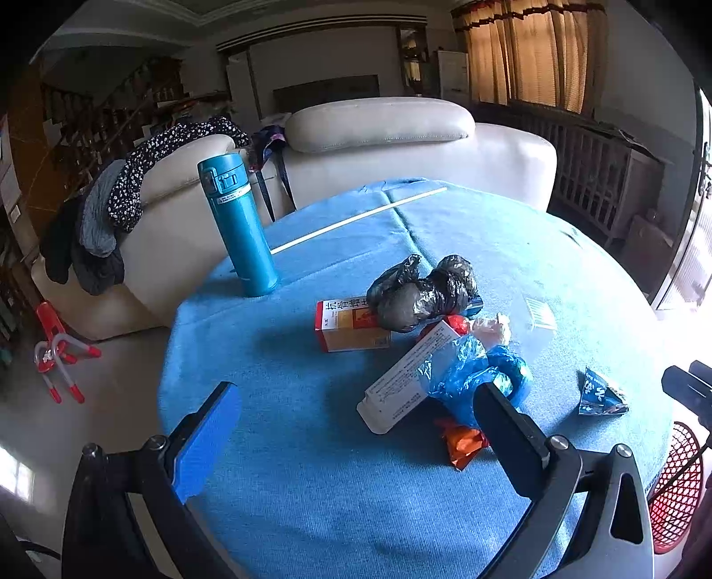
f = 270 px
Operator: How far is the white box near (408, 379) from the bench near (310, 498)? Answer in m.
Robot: That's roughly 0.140 m.
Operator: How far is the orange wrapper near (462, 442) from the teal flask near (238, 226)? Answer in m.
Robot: That's roughly 0.357 m.
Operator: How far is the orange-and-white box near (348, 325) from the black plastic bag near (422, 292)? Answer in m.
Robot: That's roughly 0.083 m.
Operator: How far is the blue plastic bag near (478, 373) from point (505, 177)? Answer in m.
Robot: That's roughly 0.729 m.
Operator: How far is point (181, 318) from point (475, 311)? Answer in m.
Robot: That's roughly 0.435 m.
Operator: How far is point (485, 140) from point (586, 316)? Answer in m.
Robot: That's roughly 0.581 m.
